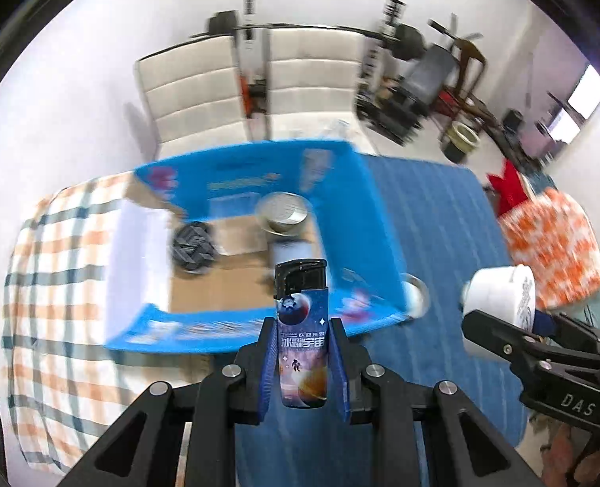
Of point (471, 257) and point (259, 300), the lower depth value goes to point (259, 300).
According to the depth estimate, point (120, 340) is 8.8 inches from the camera.
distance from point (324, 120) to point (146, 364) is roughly 43.4 inches
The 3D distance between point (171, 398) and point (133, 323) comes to 11.5 inches.
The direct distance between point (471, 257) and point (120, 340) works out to 24.2 inches.
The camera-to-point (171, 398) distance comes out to 2.3 inches.
